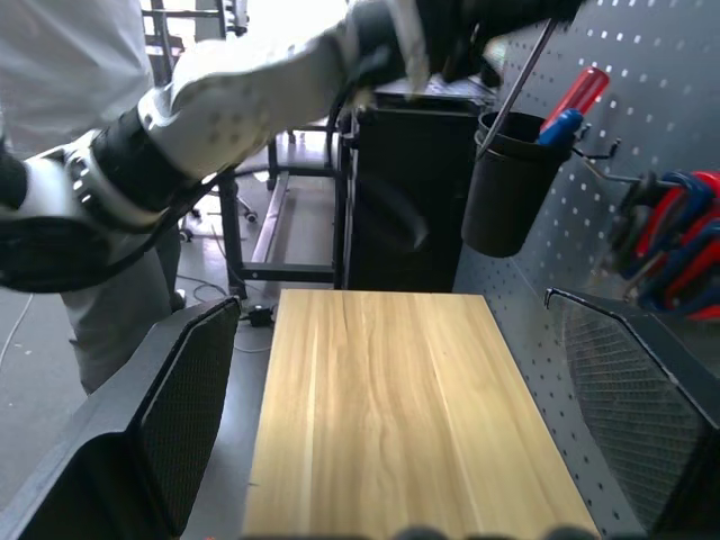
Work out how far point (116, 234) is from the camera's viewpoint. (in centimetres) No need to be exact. 27 cm
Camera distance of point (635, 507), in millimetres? 72 mm
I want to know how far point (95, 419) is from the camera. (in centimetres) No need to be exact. 6 cm
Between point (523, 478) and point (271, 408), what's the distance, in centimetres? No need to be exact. 24 cm
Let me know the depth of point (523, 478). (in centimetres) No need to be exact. 39 cm
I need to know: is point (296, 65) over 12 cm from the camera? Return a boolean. true
